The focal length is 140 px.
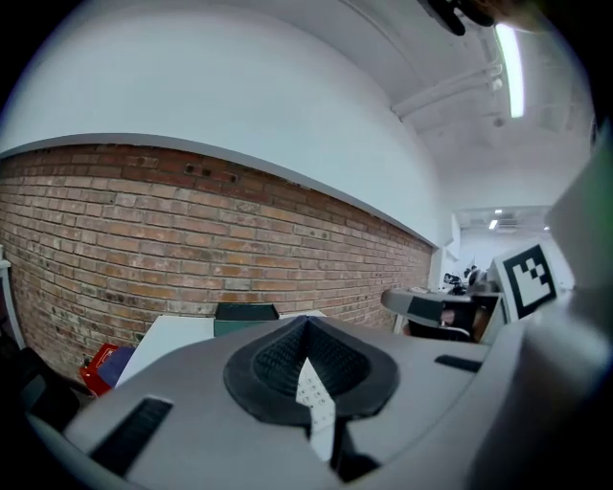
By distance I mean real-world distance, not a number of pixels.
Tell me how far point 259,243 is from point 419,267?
2.207 m

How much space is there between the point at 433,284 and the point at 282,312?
2.752m

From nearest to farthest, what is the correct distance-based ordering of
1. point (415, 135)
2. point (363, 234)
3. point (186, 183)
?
point (186, 183)
point (363, 234)
point (415, 135)

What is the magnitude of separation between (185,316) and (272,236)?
0.538 meters

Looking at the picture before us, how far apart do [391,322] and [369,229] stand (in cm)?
117.6

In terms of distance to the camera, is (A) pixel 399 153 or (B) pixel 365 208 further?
(A) pixel 399 153

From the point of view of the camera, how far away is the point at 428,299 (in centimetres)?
10.8

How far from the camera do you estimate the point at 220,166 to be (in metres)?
0.548

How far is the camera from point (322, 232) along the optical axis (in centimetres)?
84.0

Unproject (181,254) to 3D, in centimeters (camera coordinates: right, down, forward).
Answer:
(-50.6, 3.6, 48.3)

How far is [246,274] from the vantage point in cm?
62.4

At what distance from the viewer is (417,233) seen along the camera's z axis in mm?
1331

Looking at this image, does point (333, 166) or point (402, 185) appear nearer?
point (333, 166)

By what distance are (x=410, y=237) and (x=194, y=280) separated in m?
2.030

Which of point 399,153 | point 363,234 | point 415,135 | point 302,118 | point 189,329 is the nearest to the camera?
point 189,329

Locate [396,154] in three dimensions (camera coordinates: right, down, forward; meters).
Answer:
(0.844, -0.856, 1.106)

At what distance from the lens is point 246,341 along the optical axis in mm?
69

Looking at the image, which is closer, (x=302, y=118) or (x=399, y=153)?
(x=302, y=118)

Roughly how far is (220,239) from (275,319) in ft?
1.306

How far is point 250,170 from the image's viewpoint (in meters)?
0.617

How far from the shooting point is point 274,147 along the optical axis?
0.532 metres

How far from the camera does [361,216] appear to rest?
3.347 ft

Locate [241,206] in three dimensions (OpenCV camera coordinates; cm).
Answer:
(-28.9, -17.6, 60.9)
